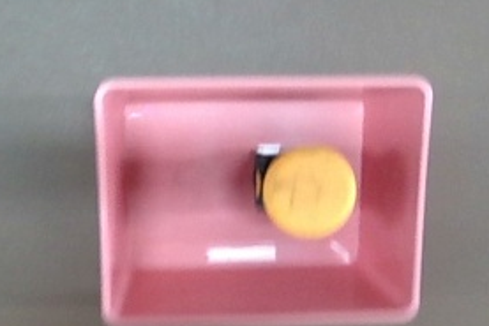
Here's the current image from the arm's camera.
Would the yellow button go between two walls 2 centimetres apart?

no

